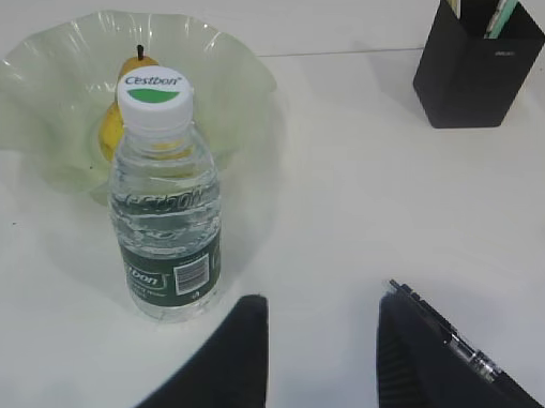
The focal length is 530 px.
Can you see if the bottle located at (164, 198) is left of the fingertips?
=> Yep.
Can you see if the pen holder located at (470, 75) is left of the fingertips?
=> Nope.
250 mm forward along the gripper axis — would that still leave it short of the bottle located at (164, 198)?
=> Nope.
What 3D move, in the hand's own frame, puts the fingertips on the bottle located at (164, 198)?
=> 7.7 cm left / 2.3 cm down / 14.1 cm forward.
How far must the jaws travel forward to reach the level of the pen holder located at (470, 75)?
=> About 37.4 cm.
